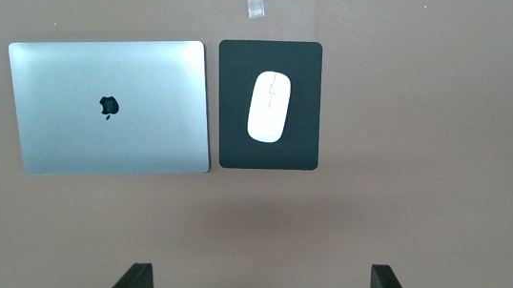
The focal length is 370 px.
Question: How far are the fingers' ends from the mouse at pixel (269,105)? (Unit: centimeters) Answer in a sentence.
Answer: The straight-line distance between the gripper tips and the mouse at pixel (269,105) is 43.9 cm.

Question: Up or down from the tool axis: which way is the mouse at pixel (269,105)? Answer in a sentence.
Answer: For pointing at the mouse at pixel (269,105), the required vertical shift in the tool frame is up.

